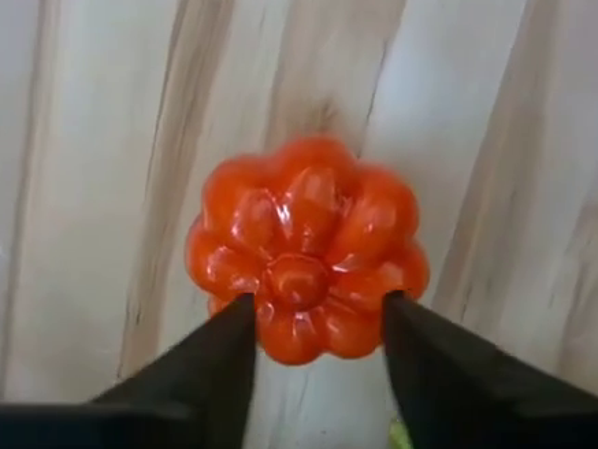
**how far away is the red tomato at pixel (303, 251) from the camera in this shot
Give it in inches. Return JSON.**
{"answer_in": 5.2}

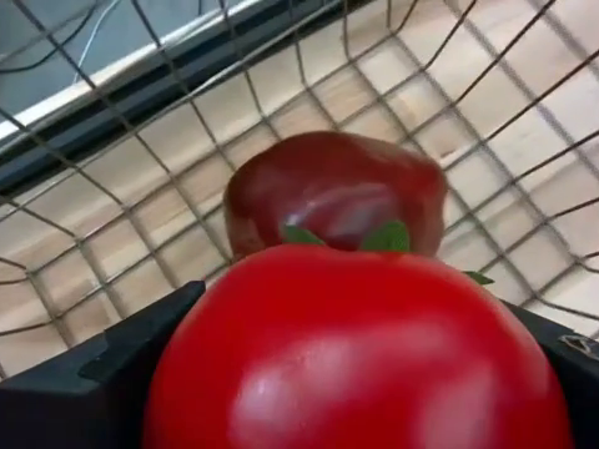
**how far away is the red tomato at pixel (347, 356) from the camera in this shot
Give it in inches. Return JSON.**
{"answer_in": 2.2}

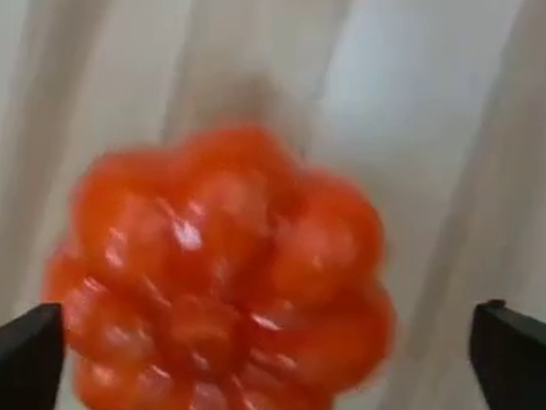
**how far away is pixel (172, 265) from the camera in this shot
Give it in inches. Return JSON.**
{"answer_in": 4.5}

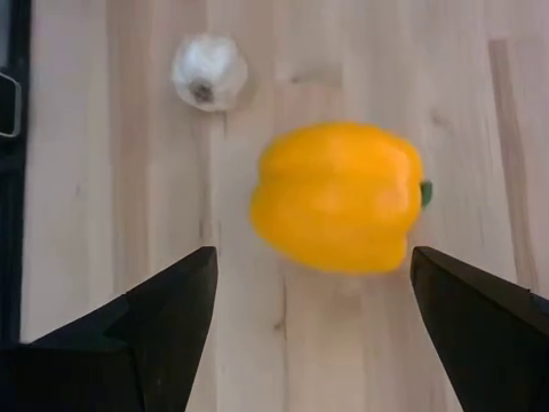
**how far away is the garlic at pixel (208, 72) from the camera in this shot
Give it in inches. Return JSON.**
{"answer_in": 8.2}

